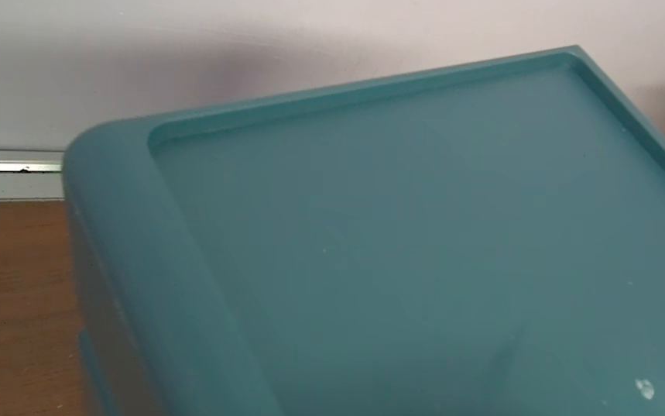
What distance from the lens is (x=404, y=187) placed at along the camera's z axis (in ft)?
0.455

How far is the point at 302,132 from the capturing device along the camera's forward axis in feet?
0.463

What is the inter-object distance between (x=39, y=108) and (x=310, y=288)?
0.290 meters

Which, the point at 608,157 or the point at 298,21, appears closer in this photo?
the point at 608,157

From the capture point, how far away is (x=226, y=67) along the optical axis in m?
0.343

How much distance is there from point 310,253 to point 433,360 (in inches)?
1.39

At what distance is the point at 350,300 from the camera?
117 mm

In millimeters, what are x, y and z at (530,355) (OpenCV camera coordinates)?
(47, 33, 121)

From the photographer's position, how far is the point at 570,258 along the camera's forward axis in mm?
141

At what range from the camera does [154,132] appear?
12.3 centimetres

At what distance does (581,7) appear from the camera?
0.375 meters

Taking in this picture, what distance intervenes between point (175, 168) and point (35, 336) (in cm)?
22.5

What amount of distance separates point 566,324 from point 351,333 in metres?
0.057

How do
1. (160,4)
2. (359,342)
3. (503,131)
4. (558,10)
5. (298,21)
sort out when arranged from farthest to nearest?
(558,10) > (298,21) > (160,4) > (503,131) > (359,342)

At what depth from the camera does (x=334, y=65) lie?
36.4cm

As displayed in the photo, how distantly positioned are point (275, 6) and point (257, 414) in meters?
0.269

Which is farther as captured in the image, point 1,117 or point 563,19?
point 563,19

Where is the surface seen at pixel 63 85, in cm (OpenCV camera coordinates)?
(-16.0, -6.9, 32.7)

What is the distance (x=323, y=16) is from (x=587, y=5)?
20.5cm

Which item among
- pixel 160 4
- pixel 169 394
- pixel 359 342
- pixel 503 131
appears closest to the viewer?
pixel 169 394

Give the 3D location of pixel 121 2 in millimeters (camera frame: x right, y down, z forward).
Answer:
(-114, -105, 293)

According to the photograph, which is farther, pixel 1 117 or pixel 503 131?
pixel 1 117

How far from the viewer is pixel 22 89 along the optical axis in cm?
32.2
